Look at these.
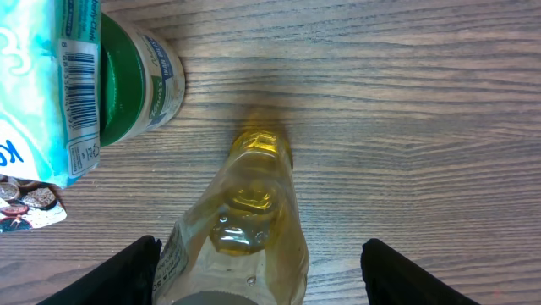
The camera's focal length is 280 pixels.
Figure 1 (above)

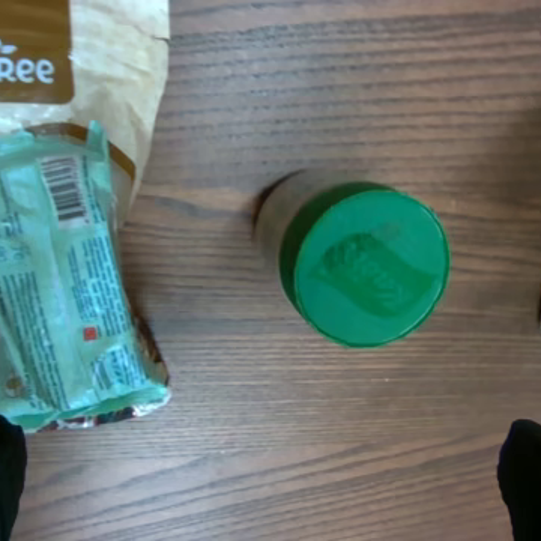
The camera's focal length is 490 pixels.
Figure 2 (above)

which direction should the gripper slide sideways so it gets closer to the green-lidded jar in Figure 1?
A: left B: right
A
